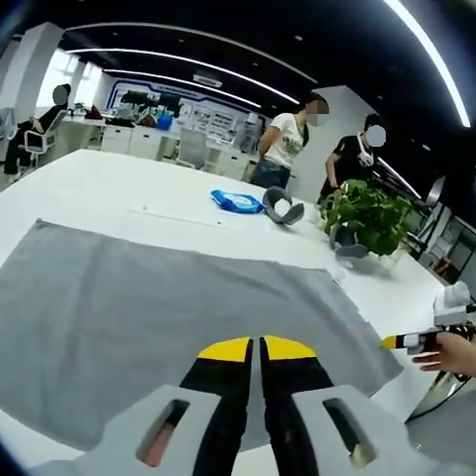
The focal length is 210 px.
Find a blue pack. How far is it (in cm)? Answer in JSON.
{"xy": [233, 202], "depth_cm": 66.7}
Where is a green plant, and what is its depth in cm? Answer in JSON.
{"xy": [369, 213], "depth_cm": 67.8}
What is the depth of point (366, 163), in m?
1.460
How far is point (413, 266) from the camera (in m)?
1.156
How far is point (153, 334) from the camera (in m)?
0.210
